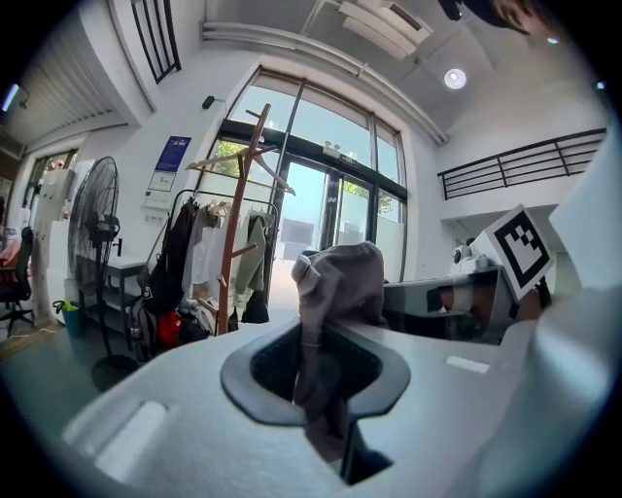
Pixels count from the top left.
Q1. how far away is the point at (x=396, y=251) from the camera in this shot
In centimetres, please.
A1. About 255.9 centimetres.

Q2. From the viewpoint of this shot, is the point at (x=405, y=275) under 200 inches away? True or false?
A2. True

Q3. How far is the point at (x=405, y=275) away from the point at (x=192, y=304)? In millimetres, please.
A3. About 3413 millimetres apart.

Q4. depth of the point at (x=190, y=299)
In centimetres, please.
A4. I'd say 147.2 centimetres.

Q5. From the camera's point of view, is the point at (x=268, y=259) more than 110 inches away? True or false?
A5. False

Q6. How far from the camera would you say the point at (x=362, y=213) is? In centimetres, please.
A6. It's 227.5 centimetres away.

